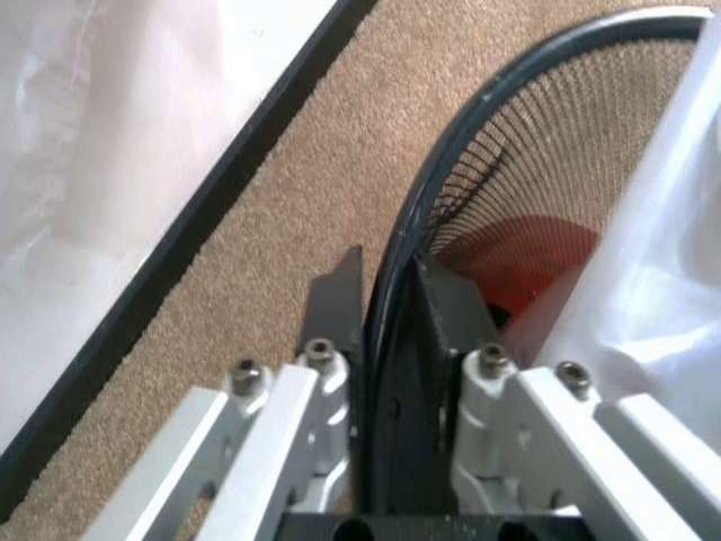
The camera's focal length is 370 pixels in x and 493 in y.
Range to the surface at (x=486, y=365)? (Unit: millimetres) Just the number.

85

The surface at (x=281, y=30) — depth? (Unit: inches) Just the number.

14.0

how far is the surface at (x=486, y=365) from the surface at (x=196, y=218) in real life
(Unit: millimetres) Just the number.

358

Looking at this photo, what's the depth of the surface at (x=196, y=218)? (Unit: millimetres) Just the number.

377

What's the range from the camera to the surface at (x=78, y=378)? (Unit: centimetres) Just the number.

34.7

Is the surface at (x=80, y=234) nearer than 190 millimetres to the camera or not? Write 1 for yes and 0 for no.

0

